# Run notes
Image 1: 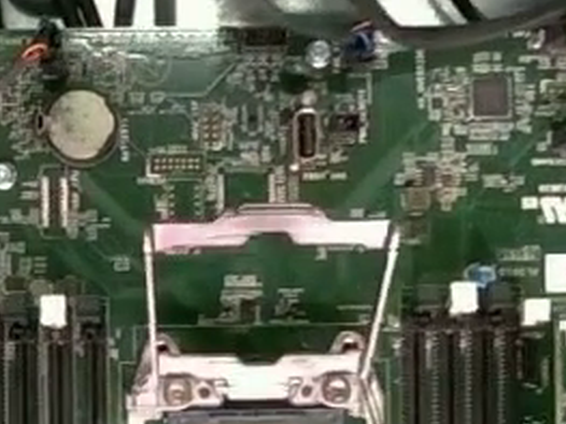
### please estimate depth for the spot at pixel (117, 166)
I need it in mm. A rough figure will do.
254 mm.

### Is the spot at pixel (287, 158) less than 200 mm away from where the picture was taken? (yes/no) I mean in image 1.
No.

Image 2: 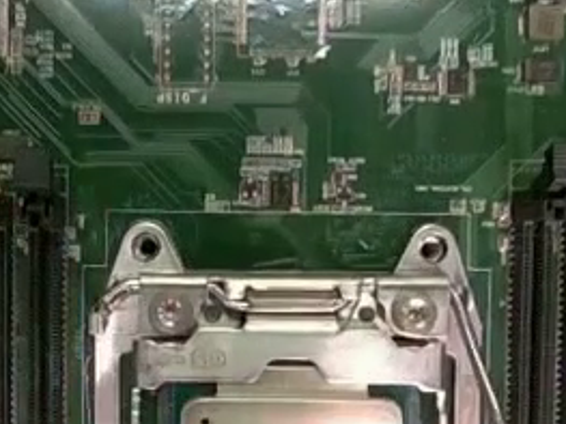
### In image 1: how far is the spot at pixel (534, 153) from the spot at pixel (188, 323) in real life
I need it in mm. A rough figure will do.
116 mm.

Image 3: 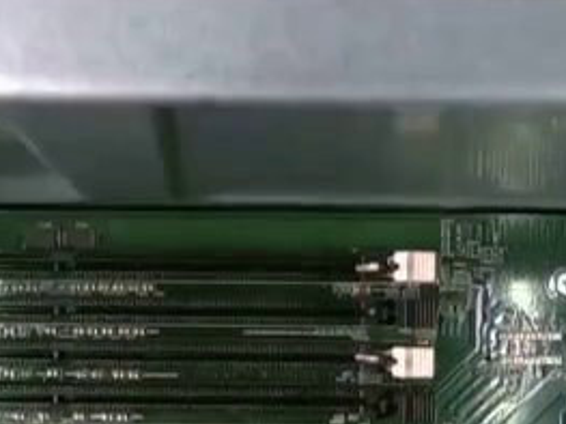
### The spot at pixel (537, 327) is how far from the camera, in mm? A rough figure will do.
206 mm.

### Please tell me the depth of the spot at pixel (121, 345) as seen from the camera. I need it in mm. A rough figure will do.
195 mm.

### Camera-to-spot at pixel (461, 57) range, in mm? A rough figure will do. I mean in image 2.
175 mm.

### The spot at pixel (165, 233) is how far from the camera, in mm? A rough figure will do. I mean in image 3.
199 mm.

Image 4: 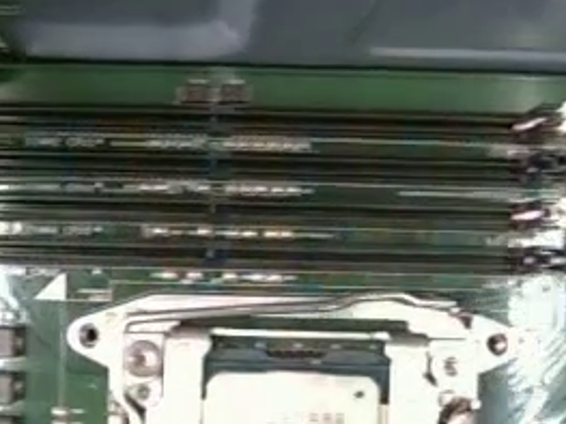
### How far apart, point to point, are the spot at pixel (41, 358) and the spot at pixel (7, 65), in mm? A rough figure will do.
69 mm.

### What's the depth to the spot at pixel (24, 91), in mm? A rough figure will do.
197 mm.

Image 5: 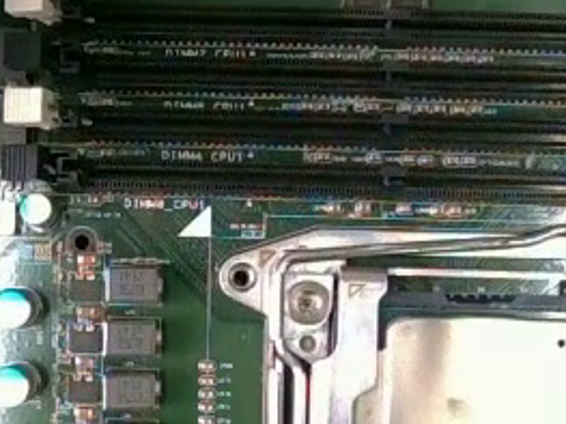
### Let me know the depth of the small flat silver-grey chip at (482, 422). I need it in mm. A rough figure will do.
165 mm.

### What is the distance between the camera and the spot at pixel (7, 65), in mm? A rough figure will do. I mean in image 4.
198 mm.

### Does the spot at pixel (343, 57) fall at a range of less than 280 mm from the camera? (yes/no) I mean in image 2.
Yes.

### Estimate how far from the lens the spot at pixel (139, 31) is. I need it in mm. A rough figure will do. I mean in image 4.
190 mm.

